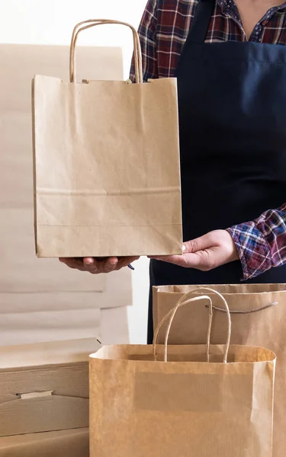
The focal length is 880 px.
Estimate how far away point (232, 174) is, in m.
1.383
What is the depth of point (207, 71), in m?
1.397
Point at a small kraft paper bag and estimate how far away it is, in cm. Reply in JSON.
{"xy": [105, 163], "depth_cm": 117.3}
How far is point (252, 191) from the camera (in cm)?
137.6
